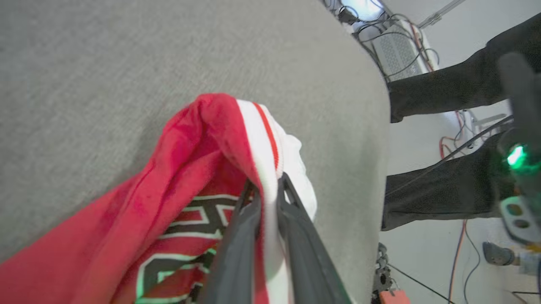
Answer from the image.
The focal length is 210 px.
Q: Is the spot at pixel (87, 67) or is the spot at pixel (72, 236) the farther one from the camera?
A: The farther one is the spot at pixel (87, 67).
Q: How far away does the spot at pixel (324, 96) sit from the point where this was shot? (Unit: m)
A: 0.235 meters.
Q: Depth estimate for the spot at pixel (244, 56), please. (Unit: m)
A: 0.188 meters from the camera.
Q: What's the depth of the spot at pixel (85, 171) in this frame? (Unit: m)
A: Close to 0.111 meters.
